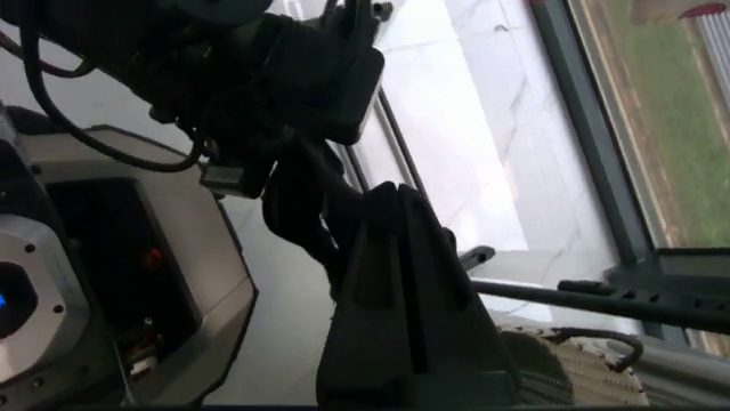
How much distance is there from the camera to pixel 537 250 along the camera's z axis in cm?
110.9

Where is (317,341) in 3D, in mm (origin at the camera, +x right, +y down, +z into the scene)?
(-106, 338, 901)

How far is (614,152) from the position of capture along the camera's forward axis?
1189mm

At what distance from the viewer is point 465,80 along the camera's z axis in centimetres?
110.4

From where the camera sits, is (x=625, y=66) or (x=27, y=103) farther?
(x=625, y=66)

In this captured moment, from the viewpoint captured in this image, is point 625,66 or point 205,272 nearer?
point 205,272

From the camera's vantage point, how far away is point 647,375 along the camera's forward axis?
102.7cm

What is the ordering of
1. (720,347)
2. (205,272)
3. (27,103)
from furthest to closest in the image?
(720,347) > (27,103) > (205,272)

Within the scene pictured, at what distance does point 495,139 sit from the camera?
110.8 centimetres

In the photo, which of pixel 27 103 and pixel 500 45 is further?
pixel 500 45

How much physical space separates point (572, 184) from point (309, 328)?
0.930 m

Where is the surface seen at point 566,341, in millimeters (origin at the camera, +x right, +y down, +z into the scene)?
(323, 217, 572)

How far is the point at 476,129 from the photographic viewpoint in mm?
1094

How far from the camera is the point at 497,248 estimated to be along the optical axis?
42.05 inches

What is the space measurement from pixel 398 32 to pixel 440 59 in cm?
14.8

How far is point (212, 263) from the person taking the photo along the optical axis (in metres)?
0.614

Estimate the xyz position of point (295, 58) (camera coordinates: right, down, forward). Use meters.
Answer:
(-0.040, -0.090, 0.229)

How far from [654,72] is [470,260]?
0.764 meters

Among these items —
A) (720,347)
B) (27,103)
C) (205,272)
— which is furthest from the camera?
(720,347)

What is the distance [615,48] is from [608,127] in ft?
0.791

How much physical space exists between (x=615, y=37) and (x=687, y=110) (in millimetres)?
297

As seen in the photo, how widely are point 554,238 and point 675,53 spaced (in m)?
0.610

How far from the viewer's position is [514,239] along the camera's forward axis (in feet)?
3.571
